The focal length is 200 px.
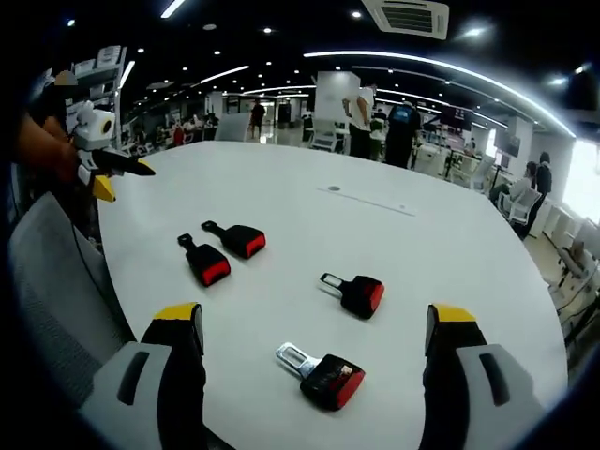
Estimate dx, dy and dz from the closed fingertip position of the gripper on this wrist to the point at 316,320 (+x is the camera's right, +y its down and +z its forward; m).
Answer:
(0.009, 0.068, 0.111)

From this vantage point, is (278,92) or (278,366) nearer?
(278,366)

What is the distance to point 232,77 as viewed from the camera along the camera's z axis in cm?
508.9

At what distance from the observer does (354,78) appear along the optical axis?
421.3cm

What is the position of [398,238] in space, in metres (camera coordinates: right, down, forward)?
(0.215, 0.040, 0.425)

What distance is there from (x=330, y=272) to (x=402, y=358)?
0.182 meters

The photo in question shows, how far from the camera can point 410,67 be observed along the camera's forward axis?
3.708 m

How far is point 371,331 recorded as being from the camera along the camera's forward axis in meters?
0.221

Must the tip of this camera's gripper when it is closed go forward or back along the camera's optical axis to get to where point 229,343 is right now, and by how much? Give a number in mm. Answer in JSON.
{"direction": "forward", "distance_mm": 67}

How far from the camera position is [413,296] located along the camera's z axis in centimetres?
27.2

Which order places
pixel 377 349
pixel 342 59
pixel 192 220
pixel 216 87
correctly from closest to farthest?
pixel 377 349
pixel 192 220
pixel 342 59
pixel 216 87

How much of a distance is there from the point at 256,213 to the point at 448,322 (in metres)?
0.470

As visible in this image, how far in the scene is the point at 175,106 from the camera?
14.266ft

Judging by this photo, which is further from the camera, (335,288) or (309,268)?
(309,268)

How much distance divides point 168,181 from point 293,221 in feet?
2.097

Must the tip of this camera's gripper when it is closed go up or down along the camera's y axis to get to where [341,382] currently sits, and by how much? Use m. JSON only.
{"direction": "down", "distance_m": 0.089}

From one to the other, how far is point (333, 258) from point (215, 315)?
0.223 metres

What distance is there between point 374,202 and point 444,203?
0.365m

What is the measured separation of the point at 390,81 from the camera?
14.822ft

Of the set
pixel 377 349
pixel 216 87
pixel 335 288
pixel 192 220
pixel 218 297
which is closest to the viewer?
pixel 377 349

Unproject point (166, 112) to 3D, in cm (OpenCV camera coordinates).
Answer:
(-412.2, -322.6, 409.4)

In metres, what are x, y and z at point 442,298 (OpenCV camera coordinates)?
(0.232, 0.132, 0.262)

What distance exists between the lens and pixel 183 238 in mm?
359

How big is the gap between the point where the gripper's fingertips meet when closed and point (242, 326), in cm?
14.4

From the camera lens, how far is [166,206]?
1.614ft

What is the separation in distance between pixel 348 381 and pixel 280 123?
6.464m

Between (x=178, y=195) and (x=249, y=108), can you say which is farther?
(x=249, y=108)
